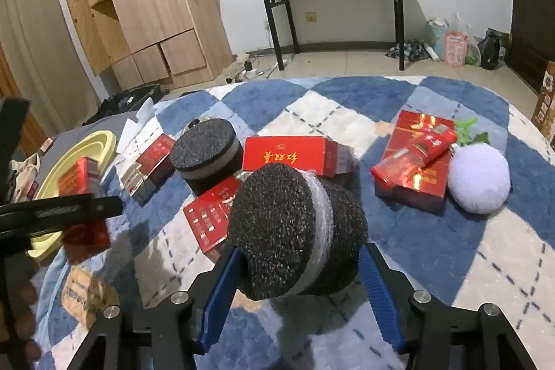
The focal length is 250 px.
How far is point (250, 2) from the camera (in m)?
1.60
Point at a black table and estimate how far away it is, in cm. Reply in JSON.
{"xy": [398, 9], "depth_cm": 111.8}
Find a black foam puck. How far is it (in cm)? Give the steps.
Position in the image: (293, 232)
Endpoints: (277, 298), (314, 173)
Span in pixels = sqrt((314 - 277)^2 + (298 - 173)^2) = 130 px
True span ≈ 6.2 cm
Distance = focal length * true span / span in pixels = 250 * 6.2 / 130 = 11.9 cm
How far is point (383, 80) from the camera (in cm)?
35.4
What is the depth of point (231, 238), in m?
0.13
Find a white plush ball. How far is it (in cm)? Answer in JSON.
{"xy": [479, 179], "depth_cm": 17.1}
